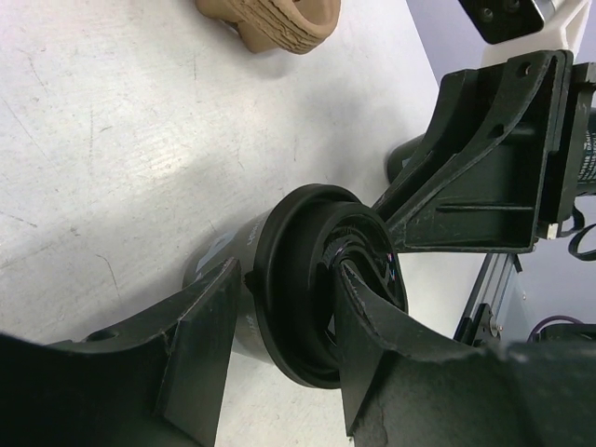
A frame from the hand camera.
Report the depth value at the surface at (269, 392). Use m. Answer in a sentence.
From the lens, the surface at (269, 392) is about 0.242 meters away.
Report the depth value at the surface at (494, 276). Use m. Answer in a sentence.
From the lens, the surface at (494, 276) is about 0.582 meters away.
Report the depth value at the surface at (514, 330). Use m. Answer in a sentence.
From the lens, the surface at (514, 330) is about 0.617 meters away.
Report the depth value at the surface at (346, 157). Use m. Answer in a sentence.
From the lens, the surface at (346, 157) is about 0.348 meters away.
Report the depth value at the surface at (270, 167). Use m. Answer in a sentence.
From the lens, the surface at (270, 167) is about 0.278 meters away.
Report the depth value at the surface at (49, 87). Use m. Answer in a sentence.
From the lens, the surface at (49, 87) is about 0.179 meters away.
